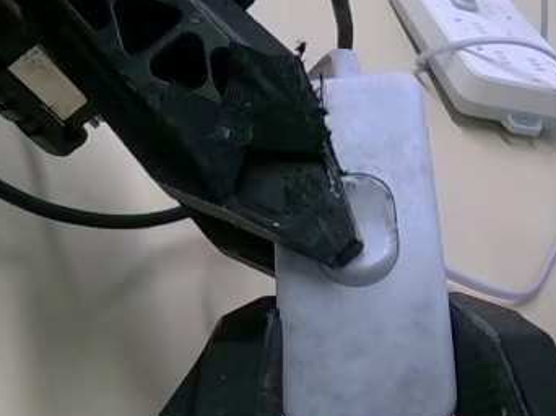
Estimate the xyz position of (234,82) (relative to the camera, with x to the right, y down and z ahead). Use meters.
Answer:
(-0.006, -0.017, 0.090)

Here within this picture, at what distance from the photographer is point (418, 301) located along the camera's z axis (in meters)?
0.087

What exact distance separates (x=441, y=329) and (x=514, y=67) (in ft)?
1.088

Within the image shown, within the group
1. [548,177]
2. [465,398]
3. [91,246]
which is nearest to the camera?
[465,398]

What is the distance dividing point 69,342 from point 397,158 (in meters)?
0.154

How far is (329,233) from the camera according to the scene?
89mm

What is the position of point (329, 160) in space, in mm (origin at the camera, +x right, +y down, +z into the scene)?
(7, -7, 93)

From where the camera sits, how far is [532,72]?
0.380m

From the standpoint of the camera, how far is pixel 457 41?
0.386 metres

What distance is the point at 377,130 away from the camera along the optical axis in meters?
0.093

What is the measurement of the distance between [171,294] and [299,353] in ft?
0.504

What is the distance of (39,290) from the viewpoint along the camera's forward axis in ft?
0.725

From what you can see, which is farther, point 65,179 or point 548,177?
point 548,177

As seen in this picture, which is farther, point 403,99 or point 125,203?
point 125,203

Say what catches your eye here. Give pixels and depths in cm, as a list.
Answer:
- white oblong switch (366,275): 8.8 cm

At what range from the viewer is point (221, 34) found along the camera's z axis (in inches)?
3.55

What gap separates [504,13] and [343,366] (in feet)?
1.402

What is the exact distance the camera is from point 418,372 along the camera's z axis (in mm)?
84
